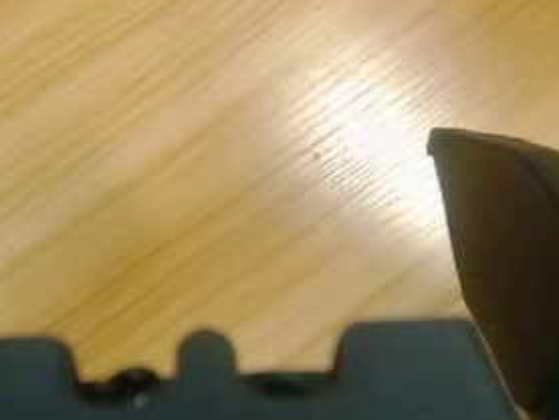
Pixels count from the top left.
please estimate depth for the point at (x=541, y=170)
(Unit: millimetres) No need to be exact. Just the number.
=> 95
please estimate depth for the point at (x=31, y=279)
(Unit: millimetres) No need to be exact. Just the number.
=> 218
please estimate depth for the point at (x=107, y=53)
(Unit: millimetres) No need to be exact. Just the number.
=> 220
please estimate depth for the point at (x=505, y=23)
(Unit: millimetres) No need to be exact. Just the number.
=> 260
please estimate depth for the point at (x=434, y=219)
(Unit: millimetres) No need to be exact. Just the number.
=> 258
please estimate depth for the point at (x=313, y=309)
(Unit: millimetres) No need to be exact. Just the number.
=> 248
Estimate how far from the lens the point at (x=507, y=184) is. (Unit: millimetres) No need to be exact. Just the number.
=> 101
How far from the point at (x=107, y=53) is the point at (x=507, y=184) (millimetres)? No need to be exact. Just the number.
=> 165
